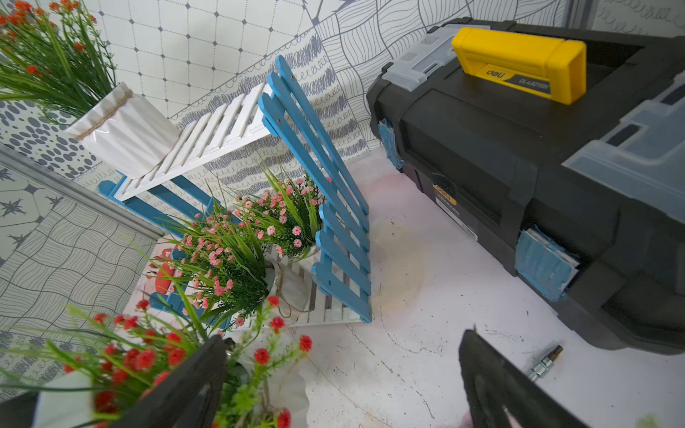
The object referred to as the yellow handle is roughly 4.7 inches long.
